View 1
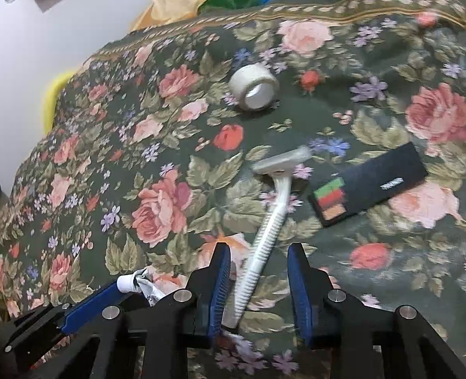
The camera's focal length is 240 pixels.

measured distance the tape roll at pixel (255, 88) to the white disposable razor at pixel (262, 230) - 113 mm
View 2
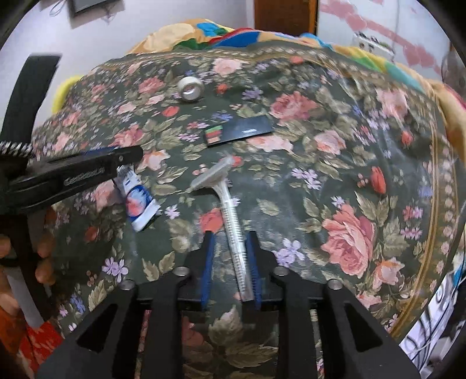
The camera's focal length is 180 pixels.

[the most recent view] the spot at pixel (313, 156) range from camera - 163 mm
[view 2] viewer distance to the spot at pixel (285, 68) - 202 mm
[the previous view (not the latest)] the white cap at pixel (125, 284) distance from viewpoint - 139 mm
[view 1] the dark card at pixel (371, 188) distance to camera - 117 mm
